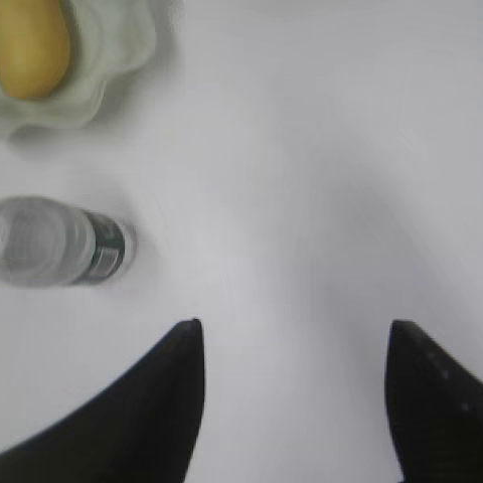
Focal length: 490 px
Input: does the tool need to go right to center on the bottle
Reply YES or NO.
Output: NO
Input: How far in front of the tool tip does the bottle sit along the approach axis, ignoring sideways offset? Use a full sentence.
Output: To be level with the bottle, the gripper must still advance 15.6 centimetres.
